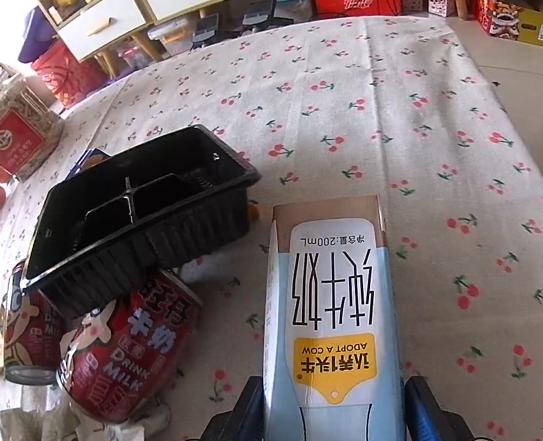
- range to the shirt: shirt not visible
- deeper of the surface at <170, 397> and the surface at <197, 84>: the surface at <197, 84>
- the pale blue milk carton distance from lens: 10 centimetres
